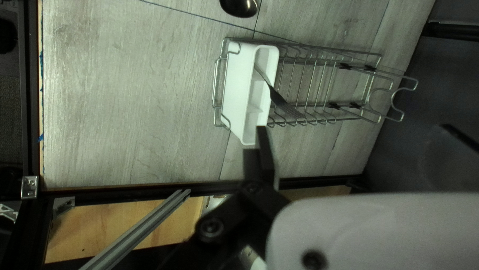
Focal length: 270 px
Tell me how long the caddy at (237, 95) is, end to end. (Unit: centimetres) Answer in JSON.

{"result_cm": 15.1}

Need depth of the fork at (282, 100) from the camera. (Unit: centimetres) Answer in JSON.

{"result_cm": 40.4}

What's the camera depth reading for the caddy at (237, 95) (centimetres)? Answer in JSON.

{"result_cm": 42.9}

